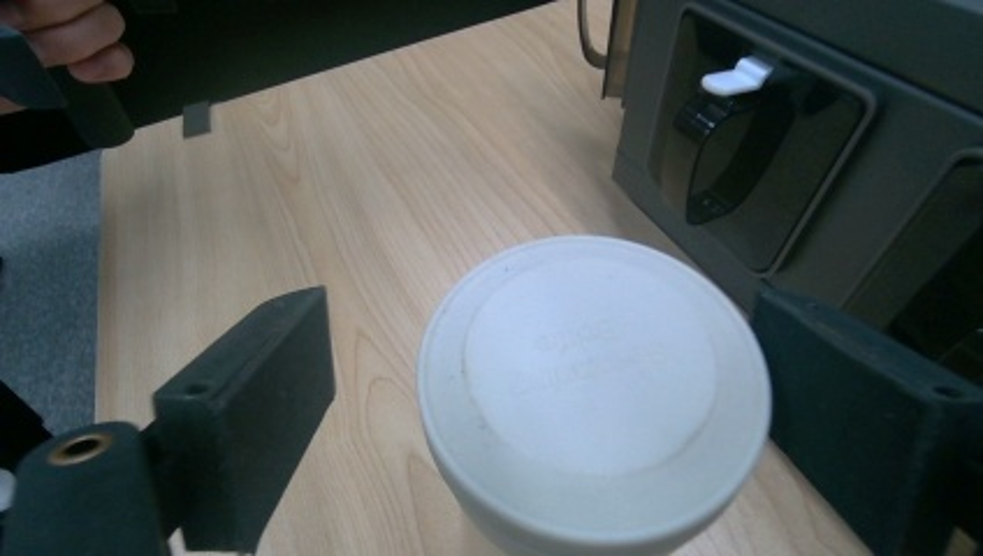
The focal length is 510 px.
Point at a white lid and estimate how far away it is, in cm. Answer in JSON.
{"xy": [594, 397], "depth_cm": 9.8}
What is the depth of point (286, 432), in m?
0.078
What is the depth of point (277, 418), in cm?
7.4
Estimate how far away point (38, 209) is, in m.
1.511
